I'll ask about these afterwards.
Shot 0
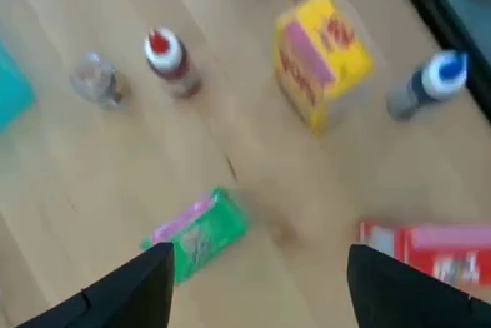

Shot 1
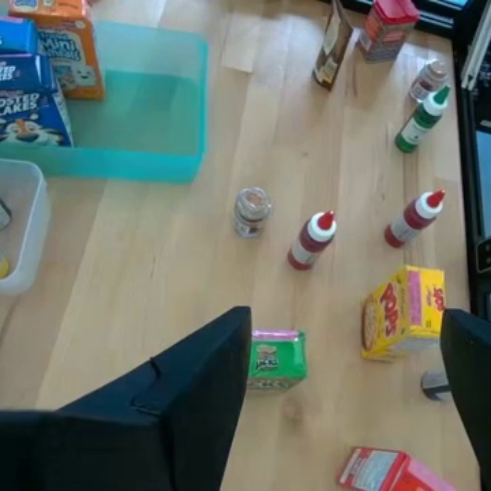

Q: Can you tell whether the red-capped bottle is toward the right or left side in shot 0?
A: left
